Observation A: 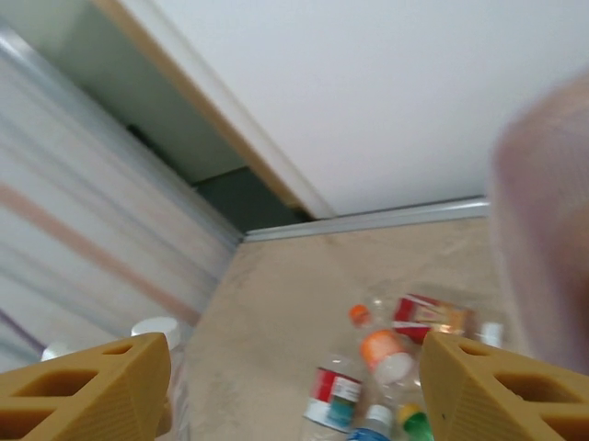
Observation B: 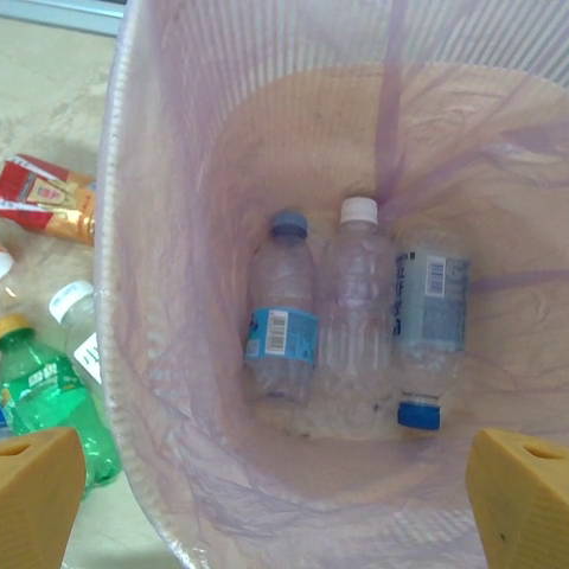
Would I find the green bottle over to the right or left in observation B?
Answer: left
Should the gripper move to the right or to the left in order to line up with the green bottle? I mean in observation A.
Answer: right
